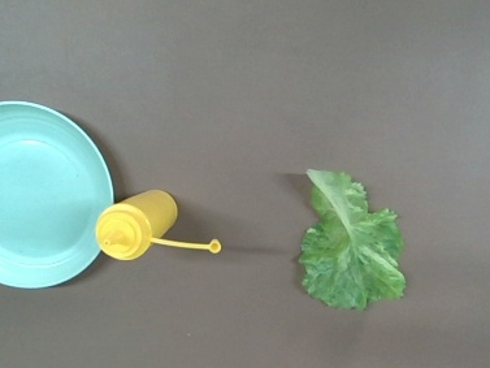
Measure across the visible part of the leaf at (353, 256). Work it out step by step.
Physical size ≈ 13.7 cm
Edge pixels: (349, 307), (360, 184)
Size in the image = √((360 − 349)² + (307 − 184)²) = 123 px
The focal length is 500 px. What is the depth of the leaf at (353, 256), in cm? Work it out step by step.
Depth = focal length × physical size / size in the image = 500 × 13.7 / 123 = 55.7 cm
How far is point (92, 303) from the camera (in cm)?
57.8
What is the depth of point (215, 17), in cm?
51.2
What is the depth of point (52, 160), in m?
0.540
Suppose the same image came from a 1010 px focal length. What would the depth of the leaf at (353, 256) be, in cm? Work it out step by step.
Depth = focal length × physical size / size in the image = 1010 × 13.7 / 123 = 112.5 cm
